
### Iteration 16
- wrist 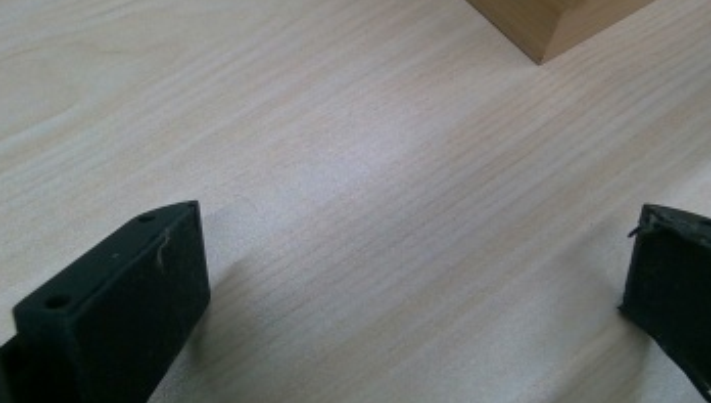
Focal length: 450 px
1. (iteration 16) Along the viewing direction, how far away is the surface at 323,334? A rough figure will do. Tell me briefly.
Looks like 10 centimeters.

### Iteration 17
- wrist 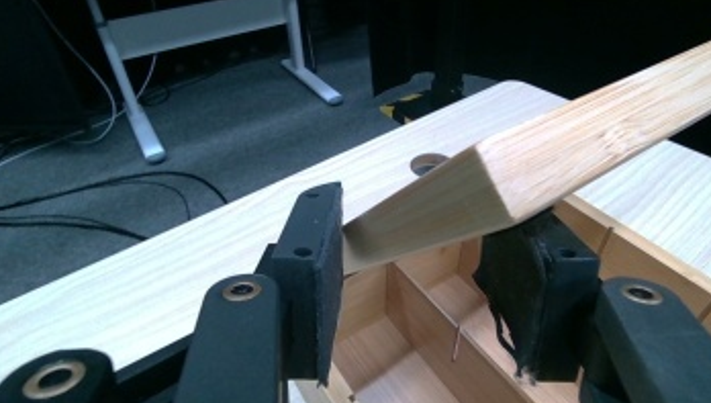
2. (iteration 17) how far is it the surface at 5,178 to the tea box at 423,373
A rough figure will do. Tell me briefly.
I'd say 178 centimeters.
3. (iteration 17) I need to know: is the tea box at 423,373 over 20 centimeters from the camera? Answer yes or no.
yes
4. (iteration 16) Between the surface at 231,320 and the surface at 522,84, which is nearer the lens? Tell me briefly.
Going with the surface at 231,320.
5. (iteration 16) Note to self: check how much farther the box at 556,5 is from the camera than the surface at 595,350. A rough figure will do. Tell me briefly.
Estimated 2 centimeters.
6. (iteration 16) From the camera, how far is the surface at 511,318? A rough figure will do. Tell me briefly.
Roughly 10 centimeters.
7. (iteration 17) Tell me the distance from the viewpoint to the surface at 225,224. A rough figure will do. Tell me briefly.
Approximately 43 centimeters.
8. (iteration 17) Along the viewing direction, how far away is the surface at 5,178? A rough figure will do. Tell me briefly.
It's roughly 156 centimeters from the lens.
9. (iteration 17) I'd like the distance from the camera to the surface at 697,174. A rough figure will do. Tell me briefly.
45 centimeters or so.
